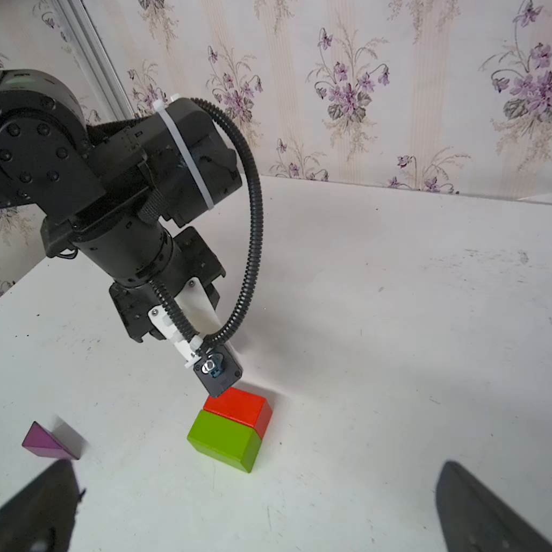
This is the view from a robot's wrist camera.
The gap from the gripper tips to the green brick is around 25.8 centimeters.
